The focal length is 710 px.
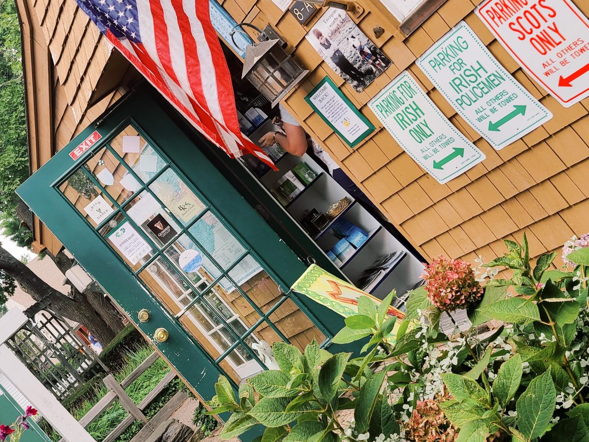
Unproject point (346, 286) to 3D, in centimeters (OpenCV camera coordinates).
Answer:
(28, 36, 405)

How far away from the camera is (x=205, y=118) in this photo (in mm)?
3665

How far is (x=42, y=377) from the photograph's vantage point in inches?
440

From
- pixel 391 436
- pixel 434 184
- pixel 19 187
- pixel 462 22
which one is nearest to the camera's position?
pixel 391 436

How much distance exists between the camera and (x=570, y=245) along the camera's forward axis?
7.61ft

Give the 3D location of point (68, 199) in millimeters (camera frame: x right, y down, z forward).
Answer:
(-1735, -161, 5250)

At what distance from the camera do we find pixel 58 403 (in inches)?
180

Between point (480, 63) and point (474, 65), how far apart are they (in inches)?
1.1

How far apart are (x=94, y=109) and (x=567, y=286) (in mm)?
3880

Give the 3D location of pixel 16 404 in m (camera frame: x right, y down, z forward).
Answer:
(-1.90, 1.26, 4.67)

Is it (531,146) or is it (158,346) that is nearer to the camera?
(531,146)

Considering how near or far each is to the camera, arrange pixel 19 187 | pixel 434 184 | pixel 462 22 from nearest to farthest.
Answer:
pixel 462 22
pixel 434 184
pixel 19 187

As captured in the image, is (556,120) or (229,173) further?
(229,173)

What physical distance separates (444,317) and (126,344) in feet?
37.0

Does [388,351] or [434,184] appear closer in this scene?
[388,351]

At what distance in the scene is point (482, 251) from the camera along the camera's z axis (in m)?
3.85

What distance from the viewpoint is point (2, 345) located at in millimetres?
4589

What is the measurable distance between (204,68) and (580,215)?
1.82 meters

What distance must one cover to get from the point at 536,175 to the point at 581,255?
4.66ft

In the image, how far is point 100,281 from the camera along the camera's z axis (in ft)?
17.3

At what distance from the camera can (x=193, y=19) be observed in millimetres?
3216

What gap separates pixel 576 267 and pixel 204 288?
11.1 ft

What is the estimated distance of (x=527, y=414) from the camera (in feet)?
5.92
